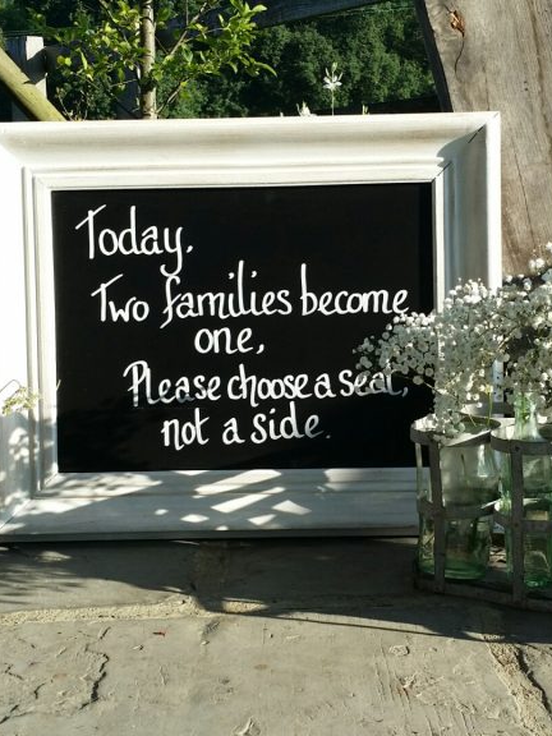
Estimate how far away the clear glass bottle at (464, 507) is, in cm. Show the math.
Endpoints: (467, 419), (472, 580)
Physical span ≈ 33.6 cm
Apparent span = √((472 - 467)² + (580 - 419)²) = 161 px
Focal length ≈ 1230 px
Distance = focal length × physical span / apparent span = 1230 × 33.6 / 161 = 256.7 cm
